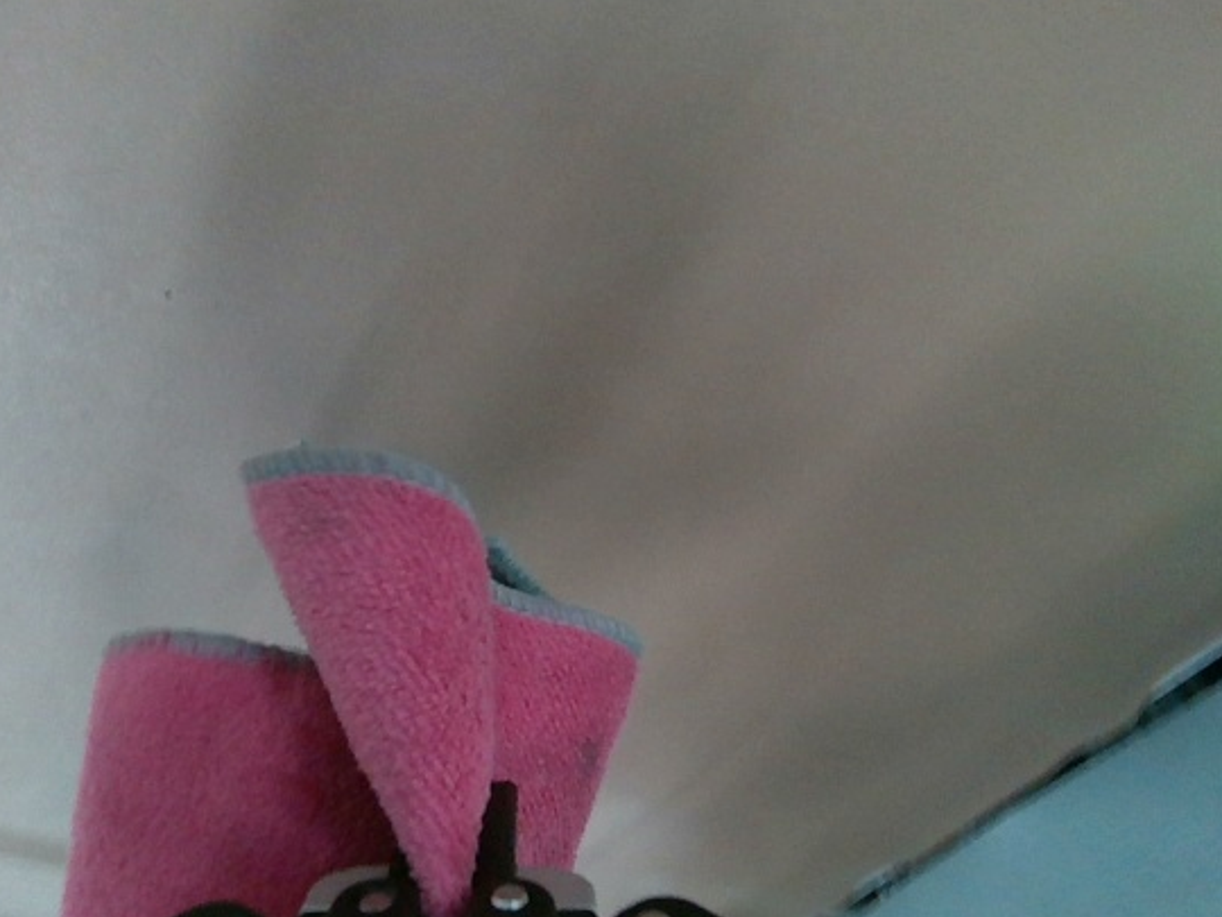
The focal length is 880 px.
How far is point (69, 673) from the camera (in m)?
0.476
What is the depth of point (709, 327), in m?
0.400
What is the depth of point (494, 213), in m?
0.351
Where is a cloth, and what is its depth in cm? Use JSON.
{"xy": [250, 770], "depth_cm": 16.1}
